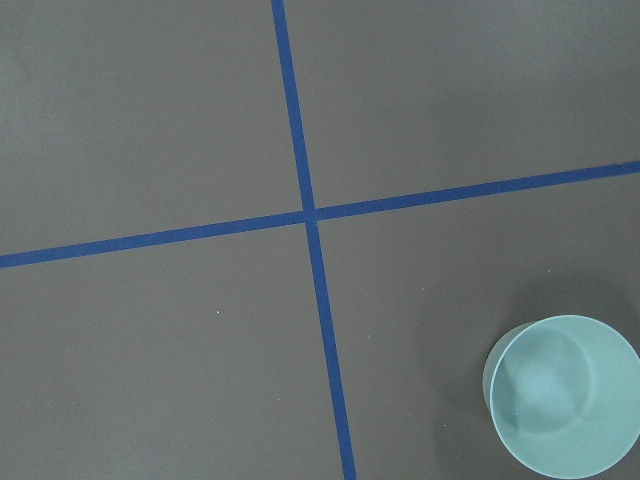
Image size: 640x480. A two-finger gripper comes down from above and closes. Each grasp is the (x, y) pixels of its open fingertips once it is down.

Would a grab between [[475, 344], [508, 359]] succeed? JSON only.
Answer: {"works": true}

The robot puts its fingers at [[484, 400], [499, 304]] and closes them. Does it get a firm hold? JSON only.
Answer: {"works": true}

